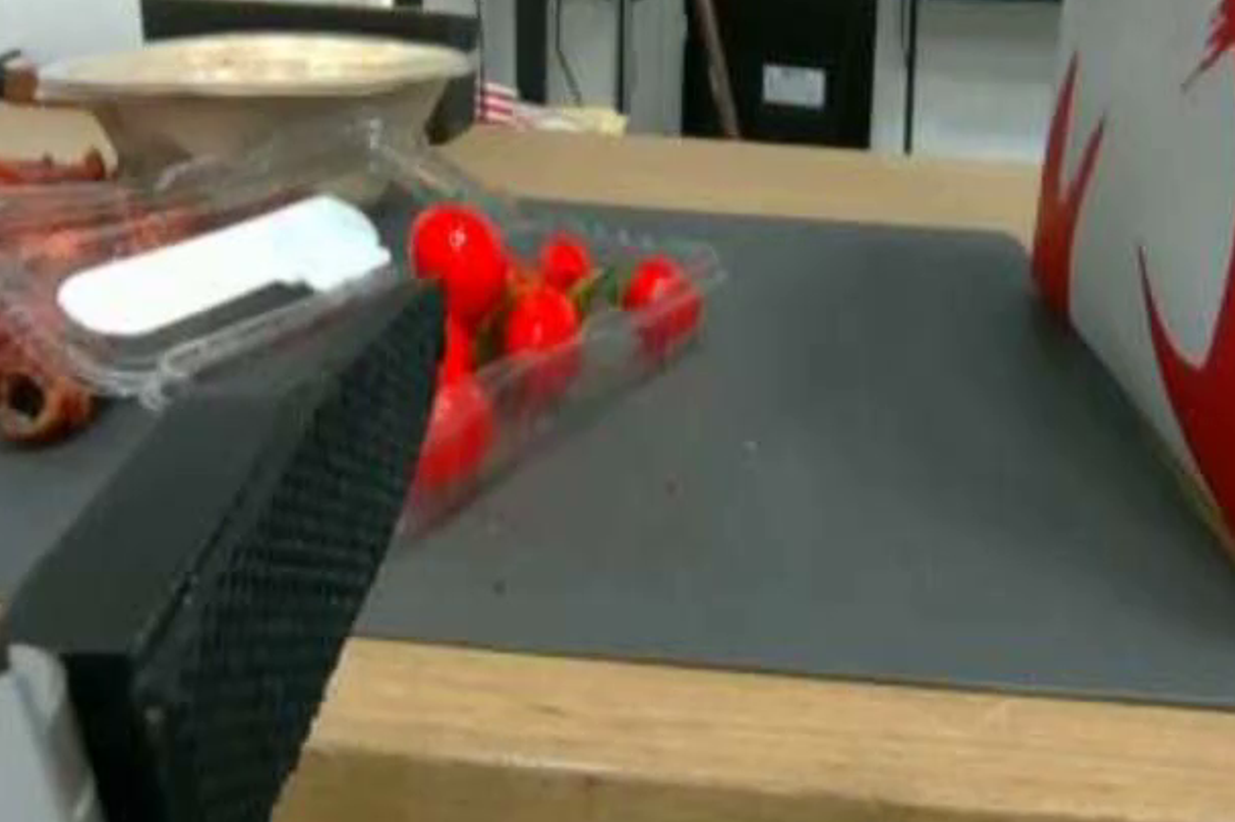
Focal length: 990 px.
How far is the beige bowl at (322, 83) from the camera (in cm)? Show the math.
Actual size: about 19.6 cm
Opposite edges: (96, 115), (472, 62)
Size in the image = sqrt((472 - 96)^2 + (115 - 62)^2) = 380 px
Depth = focal length * actual size / size in the image = 990 * 19.6 / 380 = 51.1 cm
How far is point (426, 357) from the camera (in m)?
0.113
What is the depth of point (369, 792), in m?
0.214
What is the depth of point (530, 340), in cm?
34.6
